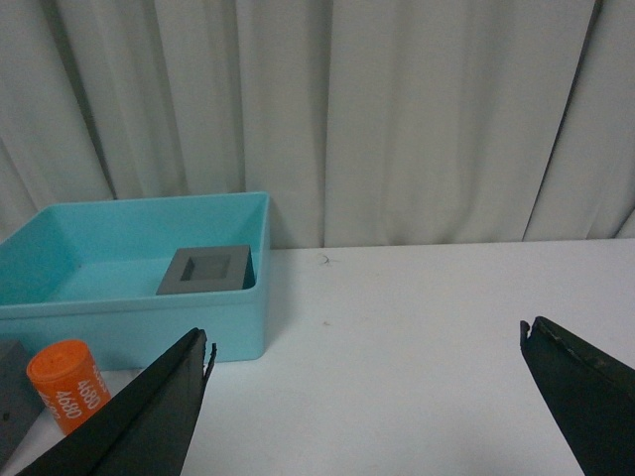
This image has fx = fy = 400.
How far off is the cylinder located at (63, 384) from whoever took this picture?
Options: 31.8 centimetres | 8.7 centimetres | 16.7 centimetres
Answer: 31.8 centimetres
how do i move the hand so it points straight at the cylinder located at (63, 384), left/right and up/down
Options: 21.5 centimetres to the left, then 18.9 centimetres up | 21.5 centimetres to the right, then 18.9 centimetres down | 21.5 centimetres to the right, then 18.9 centimetres up | 21.5 centimetres to the left, then 18.9 centimetres down
Answer: 21.5 centimetres to the left, then 18.9 centimetres down
